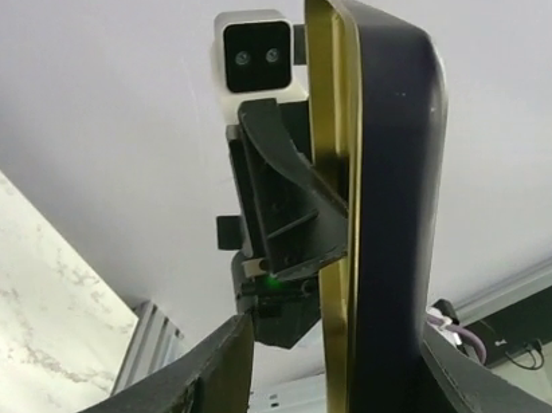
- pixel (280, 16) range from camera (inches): 11.9
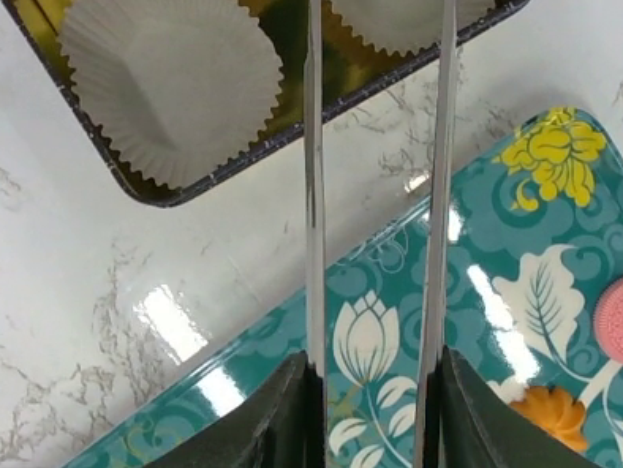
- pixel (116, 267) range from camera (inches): 11.0
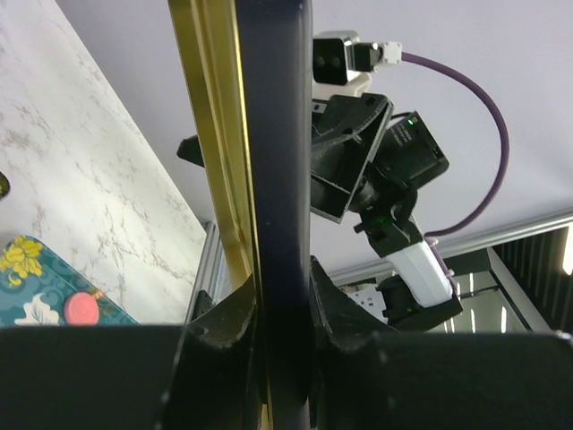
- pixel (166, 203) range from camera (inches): 26.6
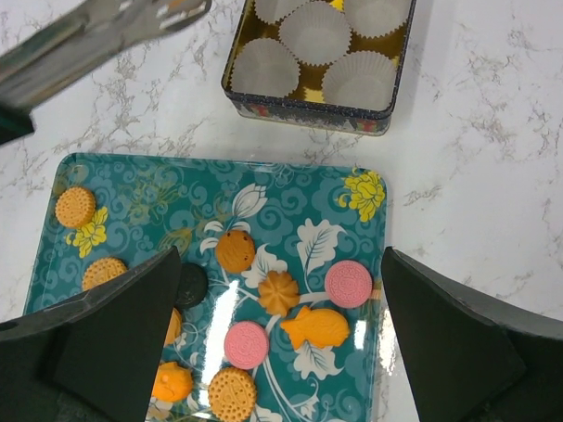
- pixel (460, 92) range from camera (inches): 14.4
